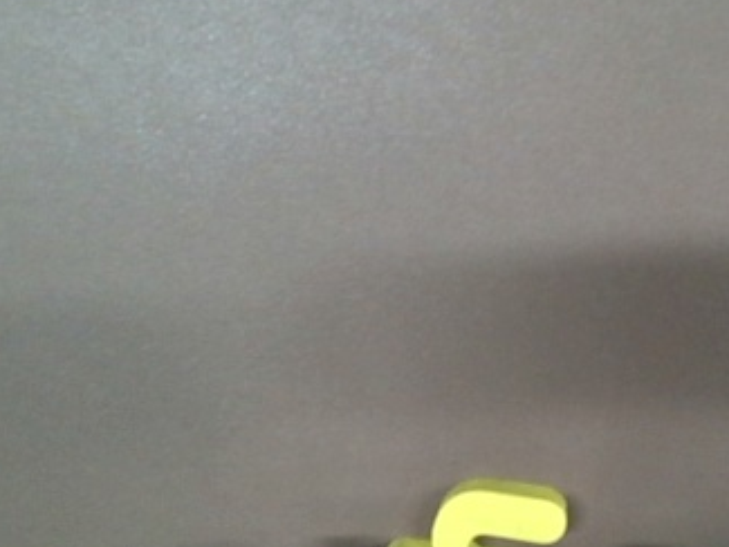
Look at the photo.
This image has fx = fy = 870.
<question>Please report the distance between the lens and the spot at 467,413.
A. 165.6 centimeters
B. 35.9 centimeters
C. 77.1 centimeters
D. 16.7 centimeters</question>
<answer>D. 16.7 centimeters</answer>
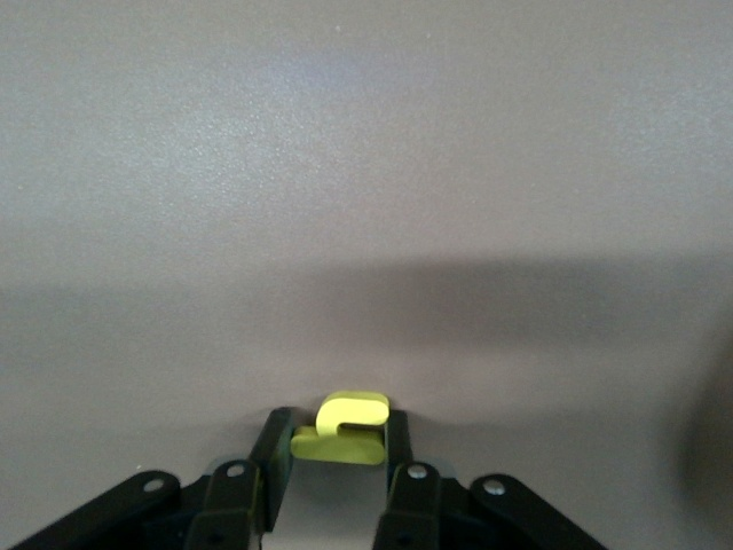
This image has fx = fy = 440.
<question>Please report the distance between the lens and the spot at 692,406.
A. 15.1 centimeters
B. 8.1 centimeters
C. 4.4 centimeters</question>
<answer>A. 15.1 centimeters</answer>
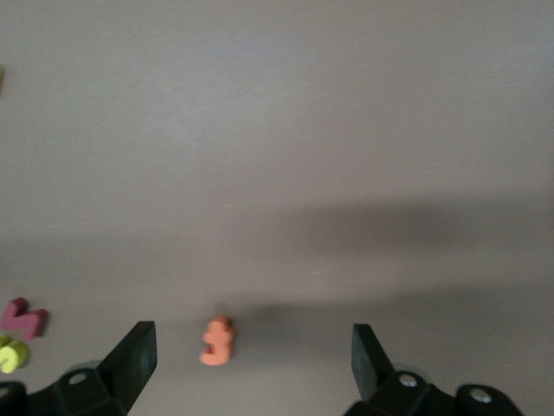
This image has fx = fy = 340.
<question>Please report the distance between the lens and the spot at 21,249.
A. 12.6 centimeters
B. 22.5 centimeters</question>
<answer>B. 22.5 centimeters</answer>
